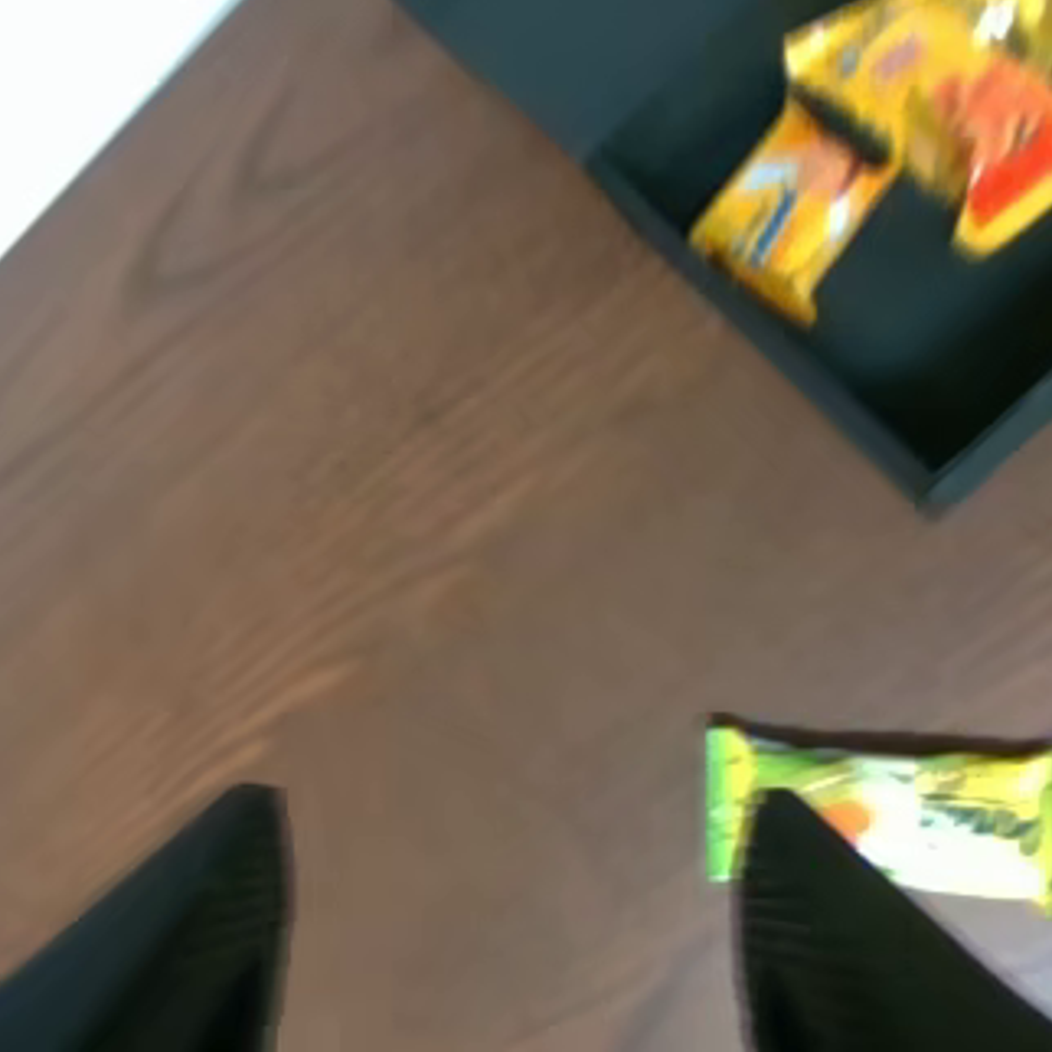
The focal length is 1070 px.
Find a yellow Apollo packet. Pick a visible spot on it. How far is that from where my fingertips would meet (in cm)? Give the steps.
Where the fingertips would meet: at (493, 840), depth: about 9.5 cm
Yellow Apollo packet: at (792, 207), depth: about 42.3 cm
Forward = object depth - fingertip depth = 42.3 - 9.5 = 32.8 cm
Right of the fingertips: about 11.6 cm
Down from the fingertips: about -13.6 cm
Straight-line distance = sqrt(forward^2 + right^2 + down^2) = sqrt(32.8^2 + 11.6^2 + (-13.6)^2) = 37.4 cm
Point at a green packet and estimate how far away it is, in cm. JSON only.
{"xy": [958, 821], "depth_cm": 37.1}
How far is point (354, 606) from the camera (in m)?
0.506
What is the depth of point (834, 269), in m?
0.440
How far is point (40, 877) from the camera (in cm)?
55.3
